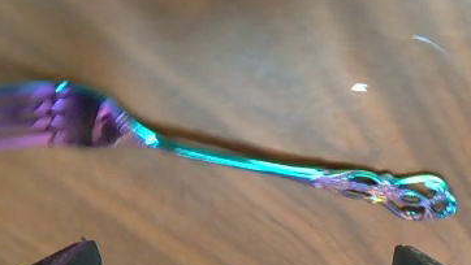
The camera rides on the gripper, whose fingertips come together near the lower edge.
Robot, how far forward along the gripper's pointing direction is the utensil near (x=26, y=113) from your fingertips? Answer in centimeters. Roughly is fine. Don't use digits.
five centimetres
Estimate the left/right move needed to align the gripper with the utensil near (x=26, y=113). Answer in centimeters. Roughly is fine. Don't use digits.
eight centimetres left
